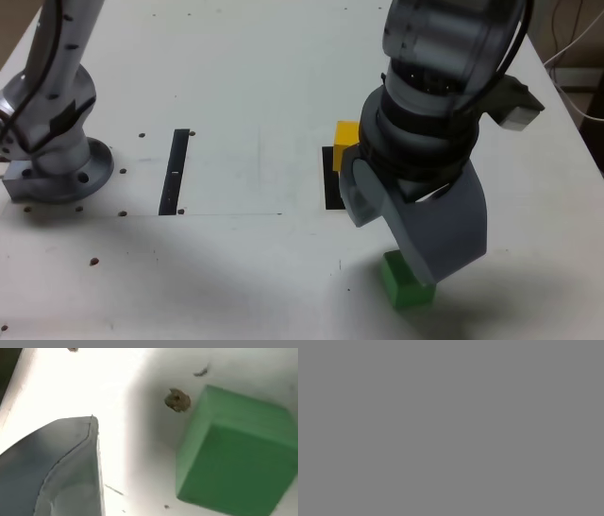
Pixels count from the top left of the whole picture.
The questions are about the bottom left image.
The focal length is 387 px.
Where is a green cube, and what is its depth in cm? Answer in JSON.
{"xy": [236, 452], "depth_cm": 14.9}
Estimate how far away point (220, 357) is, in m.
0.171
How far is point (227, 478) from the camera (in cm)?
15.6
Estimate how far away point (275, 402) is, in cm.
17.7
